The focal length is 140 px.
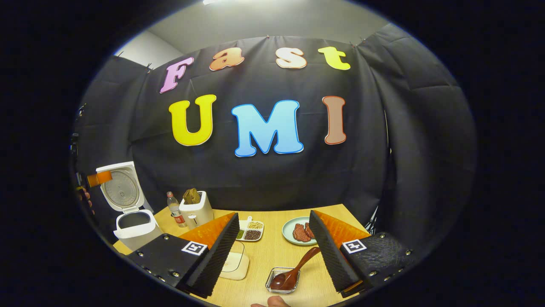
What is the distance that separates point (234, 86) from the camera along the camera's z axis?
654mm

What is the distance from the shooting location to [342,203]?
0.727 metres

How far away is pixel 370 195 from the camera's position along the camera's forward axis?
678 mm

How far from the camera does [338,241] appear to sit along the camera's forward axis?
0.074m

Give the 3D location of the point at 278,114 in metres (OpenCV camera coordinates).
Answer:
(0.028, -0.238, 0.667)

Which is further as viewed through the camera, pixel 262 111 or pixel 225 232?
pixel 262 111

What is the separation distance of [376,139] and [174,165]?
1236 millimetres

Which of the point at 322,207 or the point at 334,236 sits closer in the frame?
the point at 334,236

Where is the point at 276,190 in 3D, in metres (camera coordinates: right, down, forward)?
(0.016, 0.210, 0.710)

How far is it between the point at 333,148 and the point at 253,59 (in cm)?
77.2

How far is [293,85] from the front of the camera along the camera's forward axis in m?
0.653

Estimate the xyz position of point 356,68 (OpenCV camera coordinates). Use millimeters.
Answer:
(573, -683, 618)

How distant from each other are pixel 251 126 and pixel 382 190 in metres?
0.925

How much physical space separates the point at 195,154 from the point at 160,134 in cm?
30.4

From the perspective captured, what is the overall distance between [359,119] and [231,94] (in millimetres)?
753

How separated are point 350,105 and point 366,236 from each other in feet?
2.660

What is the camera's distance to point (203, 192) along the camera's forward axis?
0.621 m

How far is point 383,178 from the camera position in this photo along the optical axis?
64.4 centimetres

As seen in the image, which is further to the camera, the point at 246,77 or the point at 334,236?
the point at 246,77

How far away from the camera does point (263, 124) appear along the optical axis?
672 millimetres

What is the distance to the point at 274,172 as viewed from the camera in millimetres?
699
